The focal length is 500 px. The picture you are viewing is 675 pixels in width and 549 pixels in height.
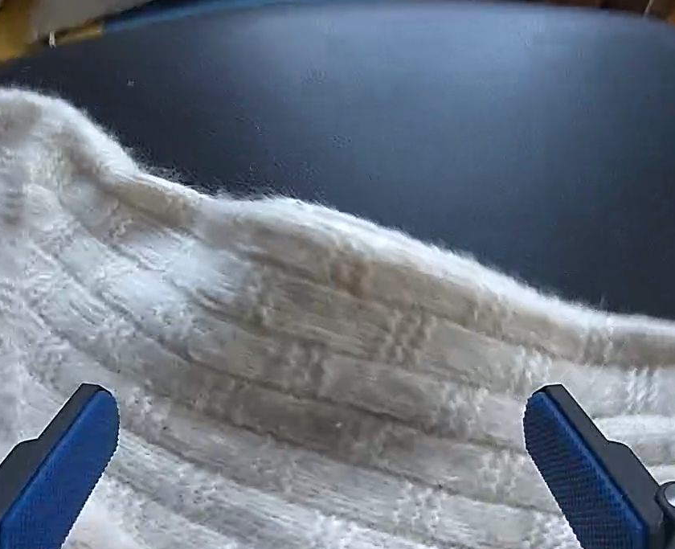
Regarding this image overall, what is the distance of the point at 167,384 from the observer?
13.6 centimetres

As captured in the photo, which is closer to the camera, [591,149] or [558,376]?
[558,376]

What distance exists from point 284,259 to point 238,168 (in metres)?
0.06

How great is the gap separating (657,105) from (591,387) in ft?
0.47

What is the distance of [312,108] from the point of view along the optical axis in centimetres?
19.2

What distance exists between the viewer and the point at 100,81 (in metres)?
0.21

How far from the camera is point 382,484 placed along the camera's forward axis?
0.12m

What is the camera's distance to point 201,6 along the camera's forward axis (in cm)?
53.0

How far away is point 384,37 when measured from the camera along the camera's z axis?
210 millimetres

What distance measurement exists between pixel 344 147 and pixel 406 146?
23 mm

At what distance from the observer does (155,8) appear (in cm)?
53.8

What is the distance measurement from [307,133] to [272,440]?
0.380ft

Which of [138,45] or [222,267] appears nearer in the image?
[222,267]

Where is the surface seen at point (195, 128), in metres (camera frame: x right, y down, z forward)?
(-0.059, -0.060, 0.192)

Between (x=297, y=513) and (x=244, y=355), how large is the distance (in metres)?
0.05

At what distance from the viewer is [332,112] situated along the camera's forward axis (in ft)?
0.62

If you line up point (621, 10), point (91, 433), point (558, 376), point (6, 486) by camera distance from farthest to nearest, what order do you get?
point (621, 10)
point (558, 376)
point (91, 433)
point (6, 486)

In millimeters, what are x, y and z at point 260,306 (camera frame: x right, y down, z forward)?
(-22, 9, 142)

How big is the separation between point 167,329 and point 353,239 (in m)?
0.06

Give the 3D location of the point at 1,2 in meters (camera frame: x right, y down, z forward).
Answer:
(-0.566, -0.454, 0.595)

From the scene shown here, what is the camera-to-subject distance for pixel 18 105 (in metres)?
0.18

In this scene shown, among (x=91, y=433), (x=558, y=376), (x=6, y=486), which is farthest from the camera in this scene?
(x=558, y=376)
